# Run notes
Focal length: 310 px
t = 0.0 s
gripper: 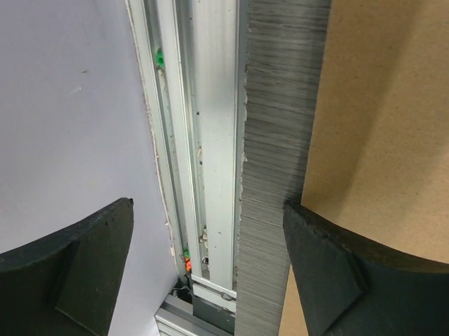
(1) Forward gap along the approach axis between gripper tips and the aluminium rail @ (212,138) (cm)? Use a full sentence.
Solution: The gripper's remaining advance to be level with the aluminium rail @ (212,138) is 3.8 cm.
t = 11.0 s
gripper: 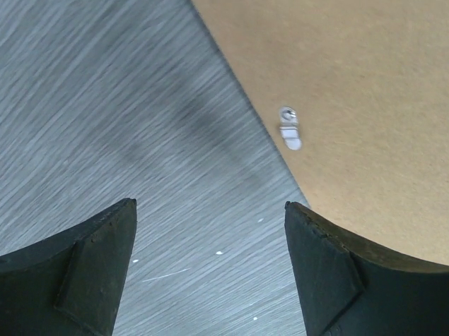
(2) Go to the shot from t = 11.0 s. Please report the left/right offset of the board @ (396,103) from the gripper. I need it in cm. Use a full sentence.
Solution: The side-to-side move that centers the gripper on the board @ (396,103) is 9.0 cm to the right.
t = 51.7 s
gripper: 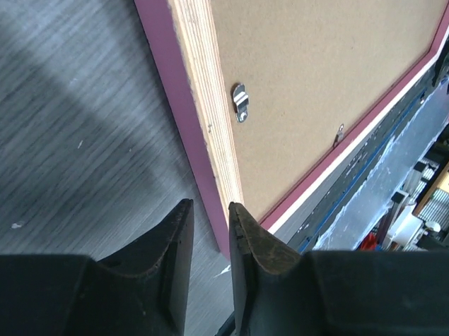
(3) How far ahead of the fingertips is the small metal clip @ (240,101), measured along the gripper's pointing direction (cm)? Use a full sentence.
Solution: The forward offset of the small metal clip @ (240,101) from the gripper's fingertips along the approach axis is 4.2 cm.
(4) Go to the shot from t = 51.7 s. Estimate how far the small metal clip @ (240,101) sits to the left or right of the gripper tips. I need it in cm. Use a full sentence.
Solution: Taken left-right from the claw, the small metal clip @ (240,101) is located 1.5 cm to the right.
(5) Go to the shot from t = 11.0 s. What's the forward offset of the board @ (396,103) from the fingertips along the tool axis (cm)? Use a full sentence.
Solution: The along-axis distance from the fingertips to the board @ (396,103) works out to 3.6 cm.
